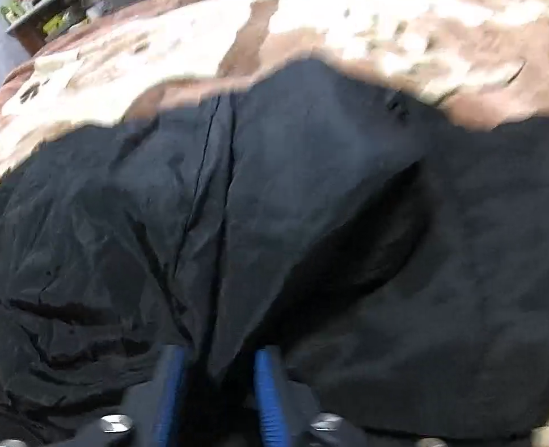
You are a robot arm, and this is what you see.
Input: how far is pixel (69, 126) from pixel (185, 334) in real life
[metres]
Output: 0.496 metres.
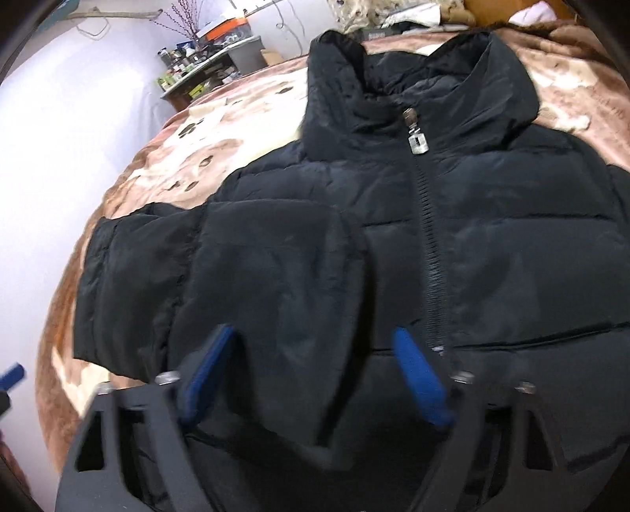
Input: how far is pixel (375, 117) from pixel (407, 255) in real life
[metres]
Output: 0.134 metres.
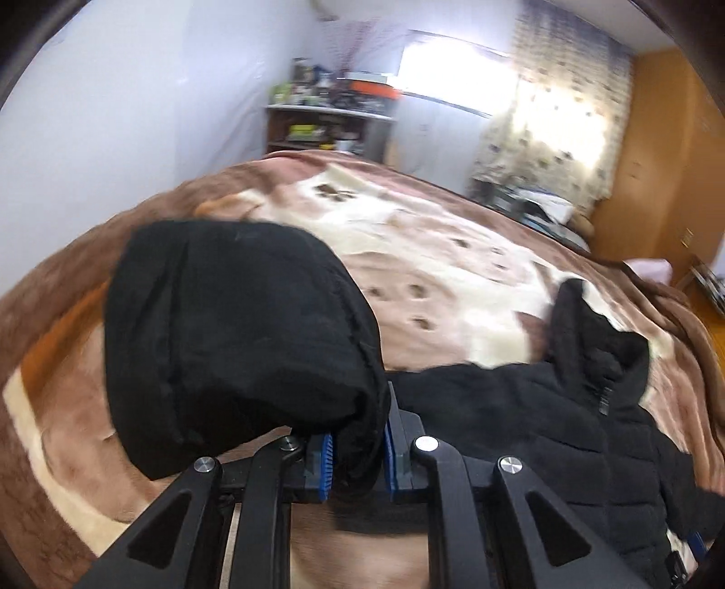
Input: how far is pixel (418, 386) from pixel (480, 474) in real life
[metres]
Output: 0.179 metres.
